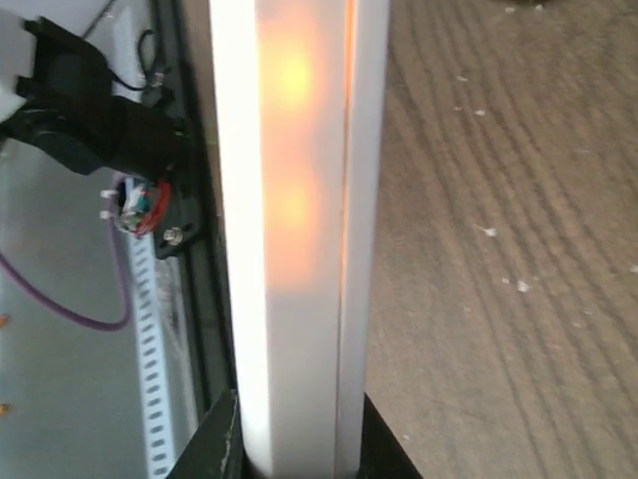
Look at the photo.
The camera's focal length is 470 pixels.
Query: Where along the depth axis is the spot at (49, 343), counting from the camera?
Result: 536 mm
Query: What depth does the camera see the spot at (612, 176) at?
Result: 216 mm
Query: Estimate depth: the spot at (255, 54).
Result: 48 mm
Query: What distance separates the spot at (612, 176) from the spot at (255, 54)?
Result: 220 mm
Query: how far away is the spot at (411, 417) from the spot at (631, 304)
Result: 121 mm
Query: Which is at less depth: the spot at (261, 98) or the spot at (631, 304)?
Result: the spot at (261, 98)
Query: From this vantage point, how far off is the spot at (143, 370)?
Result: 411 mm
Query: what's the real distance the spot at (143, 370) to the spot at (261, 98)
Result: 413 mm
